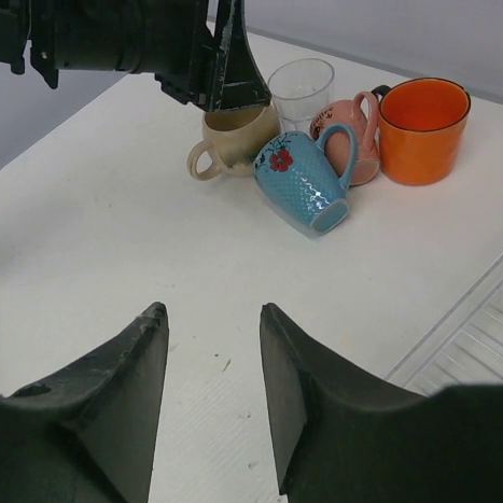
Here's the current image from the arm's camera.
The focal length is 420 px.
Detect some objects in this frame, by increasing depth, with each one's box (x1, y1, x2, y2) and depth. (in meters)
1. blue mug: [254, 124, 358, 234]; 0.456 m
2. orange mug: [373, 78, 472, 185]; 0.486 m
3. pink mug: [310, 92, 380, 185]; 0.490 m
4. clear glass cup: [268, 58, 335, 134]; 0.560 m

